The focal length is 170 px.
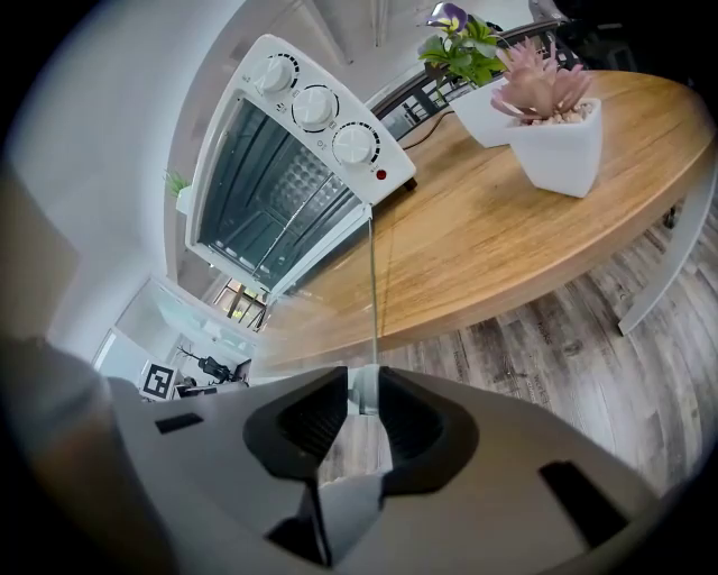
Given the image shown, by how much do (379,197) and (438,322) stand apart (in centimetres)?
17.7

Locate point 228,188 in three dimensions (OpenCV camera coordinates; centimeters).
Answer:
(-26.2, -18.9, 25.2)

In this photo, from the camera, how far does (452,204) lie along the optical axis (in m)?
0.13

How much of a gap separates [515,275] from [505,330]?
833mm

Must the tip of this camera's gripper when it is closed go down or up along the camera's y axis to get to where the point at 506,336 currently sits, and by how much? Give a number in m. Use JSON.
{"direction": "down", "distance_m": 0.177}

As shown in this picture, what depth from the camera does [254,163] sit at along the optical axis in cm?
26.9

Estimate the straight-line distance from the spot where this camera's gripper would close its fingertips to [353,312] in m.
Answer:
0.05

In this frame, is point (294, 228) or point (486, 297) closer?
point (486, 297)

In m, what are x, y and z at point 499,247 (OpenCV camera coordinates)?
(0.079, -0.022, 0.082)

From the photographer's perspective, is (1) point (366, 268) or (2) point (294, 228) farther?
(2) point (294, 228)

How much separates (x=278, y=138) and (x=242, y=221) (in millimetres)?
240

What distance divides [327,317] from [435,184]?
0.20m

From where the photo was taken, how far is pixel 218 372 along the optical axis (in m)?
3.23

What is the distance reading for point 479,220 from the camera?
0.338 ft

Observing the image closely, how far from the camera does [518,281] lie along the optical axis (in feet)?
0.21

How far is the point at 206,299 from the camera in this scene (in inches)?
163.71

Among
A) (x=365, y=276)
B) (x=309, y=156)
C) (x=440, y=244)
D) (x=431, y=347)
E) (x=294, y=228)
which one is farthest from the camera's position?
(x=431, y=347)

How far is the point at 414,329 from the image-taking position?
3.92 inches

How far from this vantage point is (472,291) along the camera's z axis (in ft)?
0.27

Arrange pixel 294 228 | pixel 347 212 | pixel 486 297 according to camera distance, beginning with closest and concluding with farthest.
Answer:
pixel 486 297 → pixel 347 212 → pixel 294 228

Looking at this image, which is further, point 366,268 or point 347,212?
point 347,212

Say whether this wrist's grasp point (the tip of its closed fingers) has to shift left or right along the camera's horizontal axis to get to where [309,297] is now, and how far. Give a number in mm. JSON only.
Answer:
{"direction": "left", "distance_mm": 76}

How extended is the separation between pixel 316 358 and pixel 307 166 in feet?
1.51

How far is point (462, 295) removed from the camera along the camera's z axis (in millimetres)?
85

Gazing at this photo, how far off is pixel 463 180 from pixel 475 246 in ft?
0.32

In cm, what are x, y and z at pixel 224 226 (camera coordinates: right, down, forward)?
(-34.7, -14.9, 34.5)

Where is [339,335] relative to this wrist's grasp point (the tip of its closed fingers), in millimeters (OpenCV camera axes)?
(-14, -9, 38)
